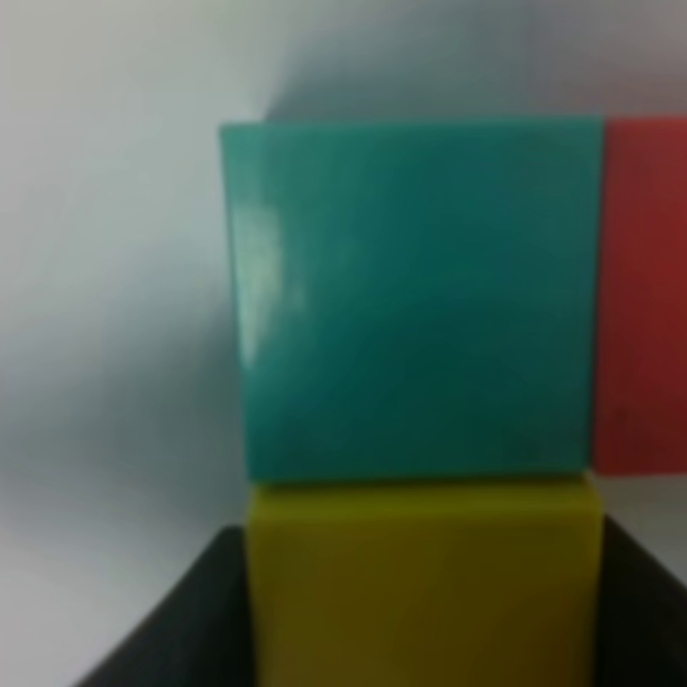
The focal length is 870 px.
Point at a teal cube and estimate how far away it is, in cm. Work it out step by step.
Pixel: (412, 261)
Endpoints: (237, 304), (594, 297)
Apparent span = √((594 - 237)² + (304 - 297)²) = 357 px
True span ≈ 4.2 cm
Depth = focal length · true span / apparent span = 870 · 4.2 / 357 = 10.2 cm
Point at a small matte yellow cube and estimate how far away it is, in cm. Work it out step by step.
Pixel: (448, 583)
Endpoints: (251, 582), (597, 582)
Apparent span = 597 - 251 = 346 px
True span ≈ 4.2 cm
Depth = focal length · true span / apparent span = 870 · 4.2 / 346 = 10.6 cm
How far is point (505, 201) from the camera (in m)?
0.101
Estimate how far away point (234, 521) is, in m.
0.145
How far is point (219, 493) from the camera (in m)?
0.144
